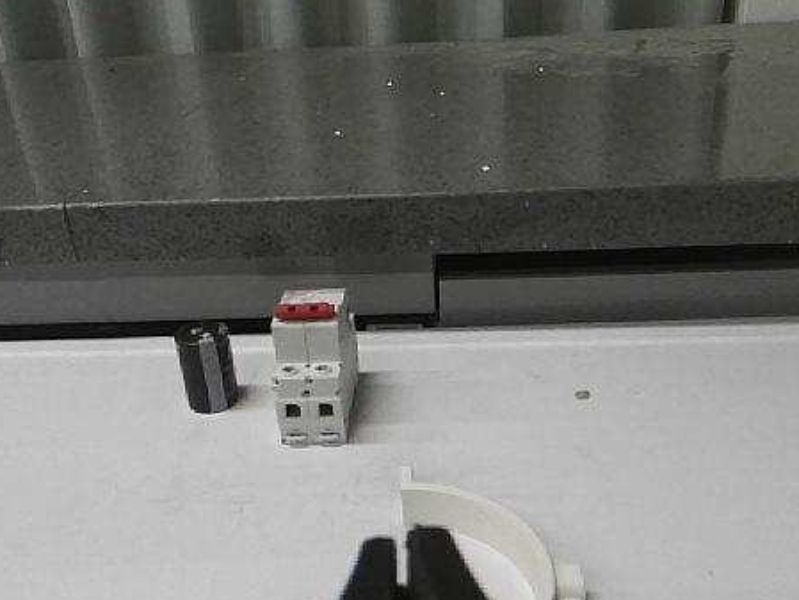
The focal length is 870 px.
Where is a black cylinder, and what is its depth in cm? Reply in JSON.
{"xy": [201, 342], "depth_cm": 48.7}
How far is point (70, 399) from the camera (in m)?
0.53
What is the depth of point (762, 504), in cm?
40.6
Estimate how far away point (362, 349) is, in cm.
56.6
